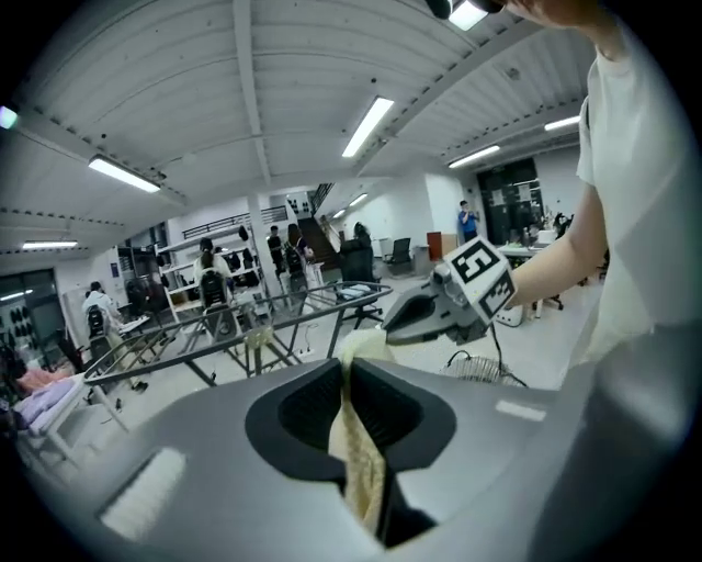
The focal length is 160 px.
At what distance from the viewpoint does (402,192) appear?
4.07 meters

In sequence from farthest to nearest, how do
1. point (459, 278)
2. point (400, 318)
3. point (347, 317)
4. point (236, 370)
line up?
point (347, 317) > point (236, 370) > point (400, 318) > point (459, 278)

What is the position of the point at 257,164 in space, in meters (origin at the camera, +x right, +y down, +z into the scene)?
(-1.610, -2.077, 2.468)

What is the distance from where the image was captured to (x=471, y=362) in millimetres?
707

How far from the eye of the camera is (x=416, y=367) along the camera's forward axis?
1232mm

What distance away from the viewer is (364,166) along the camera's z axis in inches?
123.25

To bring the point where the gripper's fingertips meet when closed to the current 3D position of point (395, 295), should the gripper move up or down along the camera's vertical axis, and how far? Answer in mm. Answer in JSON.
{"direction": "down", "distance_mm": 285}

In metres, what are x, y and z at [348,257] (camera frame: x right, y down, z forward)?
(0.040, -0.277, 2.258)

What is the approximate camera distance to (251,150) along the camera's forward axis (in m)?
2.03

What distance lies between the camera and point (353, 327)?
6.918 feet

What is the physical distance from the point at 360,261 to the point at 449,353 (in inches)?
59.27

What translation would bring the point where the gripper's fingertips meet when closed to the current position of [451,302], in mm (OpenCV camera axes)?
(139, -19, 95)

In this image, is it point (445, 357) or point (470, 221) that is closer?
point (445, 357)

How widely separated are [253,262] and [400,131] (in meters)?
3.29

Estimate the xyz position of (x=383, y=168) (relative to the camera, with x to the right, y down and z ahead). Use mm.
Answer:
(993, -2848, 3807)

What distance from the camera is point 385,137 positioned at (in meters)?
2.08

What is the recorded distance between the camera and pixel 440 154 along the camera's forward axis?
3.13m

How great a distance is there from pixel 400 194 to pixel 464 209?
1713 millimetres

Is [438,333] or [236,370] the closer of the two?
[438,333]

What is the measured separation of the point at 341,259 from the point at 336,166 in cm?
252.9

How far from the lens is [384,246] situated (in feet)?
16.69

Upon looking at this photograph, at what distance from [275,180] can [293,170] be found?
0.43 meters

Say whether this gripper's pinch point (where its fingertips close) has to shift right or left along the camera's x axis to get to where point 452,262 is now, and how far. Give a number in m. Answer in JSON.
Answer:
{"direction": "right", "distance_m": 0.138}

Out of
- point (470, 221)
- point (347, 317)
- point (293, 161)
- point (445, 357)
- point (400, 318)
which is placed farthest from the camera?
point (470, 221)

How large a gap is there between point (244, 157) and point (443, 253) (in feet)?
14.29

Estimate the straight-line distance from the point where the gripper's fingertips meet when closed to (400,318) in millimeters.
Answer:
162

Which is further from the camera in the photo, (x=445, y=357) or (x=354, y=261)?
(x=354, y=261)
